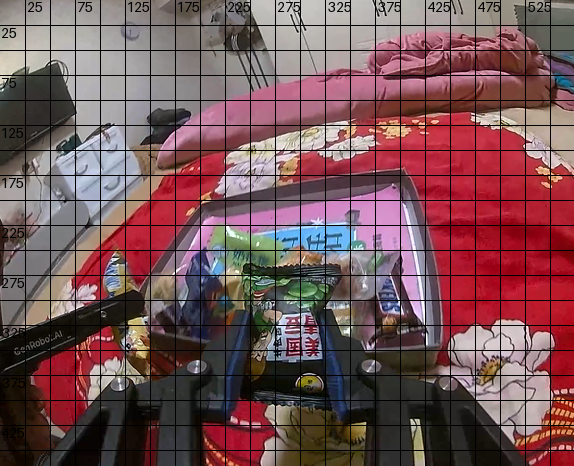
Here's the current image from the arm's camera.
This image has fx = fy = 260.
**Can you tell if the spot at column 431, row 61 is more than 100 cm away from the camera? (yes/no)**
no

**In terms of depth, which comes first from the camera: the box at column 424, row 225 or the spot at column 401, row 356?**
spot at column 401, row 356

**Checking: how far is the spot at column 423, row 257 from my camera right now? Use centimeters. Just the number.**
20.5

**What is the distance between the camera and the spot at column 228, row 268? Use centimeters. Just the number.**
24.3

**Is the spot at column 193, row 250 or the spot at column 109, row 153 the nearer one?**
spot at column 193, row 250

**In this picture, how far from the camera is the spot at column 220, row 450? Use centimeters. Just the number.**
13.1

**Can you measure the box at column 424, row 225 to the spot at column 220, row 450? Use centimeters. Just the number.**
24.9

